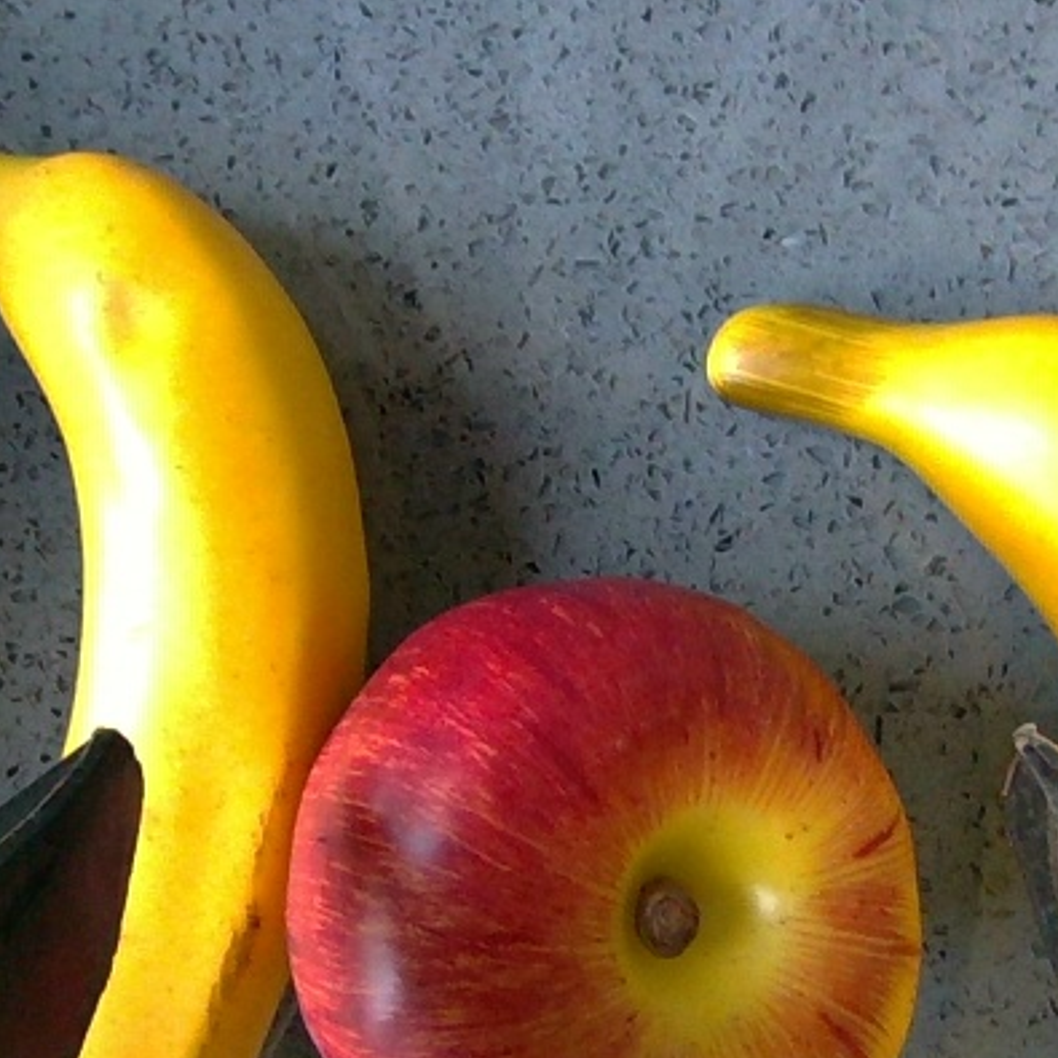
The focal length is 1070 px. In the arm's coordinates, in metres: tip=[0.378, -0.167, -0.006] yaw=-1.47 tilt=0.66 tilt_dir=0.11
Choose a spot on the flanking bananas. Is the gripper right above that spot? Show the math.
Flanking bananas: pixel (188, 561)
Where the gripper would land: (559, 768)
Error right in the image ≈ -0.046 m
Error up in the image ≈ 0.024 m
Image right, in the arm's axes = (cos(yaw), sin(yaw)) = (cos(-1.47), sin(-1.47)) = (0.101, -0.995)
Image up, in the arm's axes = (-sin(yaw), cos(yaw)) = (0.995, 0.101)
Move = error right × image right + error up × image up = -0.046 × (0.101, -0.995) + 0.024 × (0.995, 0.101) = (0.019, 0.048) m
Target = tip + move = (0.378, -0.167) + (0.019, 0.048) = (0.397, -0.119) m
Distance to move = √(0.019² + 0.048²) = 0.052 m
Lined up (within 0.02 m)? 0.052 ≥ 0.02, so no
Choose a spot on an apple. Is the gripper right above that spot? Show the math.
Apple: pixel (603, 882)
Where the gripper would land: (559, 768)
Error right in the image ≈ 0.005 m
Error up in the image ≈ -0.011 m
Image right, in the arm's axes = (cos(yaw), sin(yaw)) = (cos(-1.47), sin(-1.47)) = (0.101, -0.995)
Image up, in the arm's axes = (-sin(yaw), cos(yaw)) = (0.995, 0.101)
Move = error right × image right + error up × image up = 0.005 × (0.101, -0.995) + (-0.011) × (0.995, 0.101) = (-0.010, -0.006) m
Target = tip + move = (0.378, -0.167) + (-0.010, -0.006) = (0.368, -0.173) m
Distance to move = √((-0.010)² + (-0.006)²) = 0.012 m
Lined up (within 0.02 m)? 0.012 < 0.02, so yes
